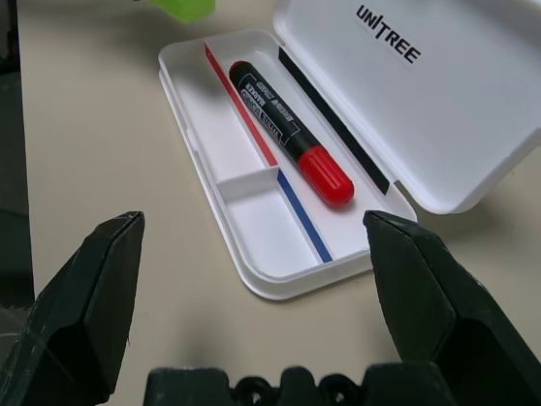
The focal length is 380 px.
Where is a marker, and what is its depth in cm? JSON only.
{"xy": [318, 167], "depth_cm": 19.6}
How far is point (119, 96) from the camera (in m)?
0.254
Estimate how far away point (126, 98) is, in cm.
25.4
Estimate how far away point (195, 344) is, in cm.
15.6
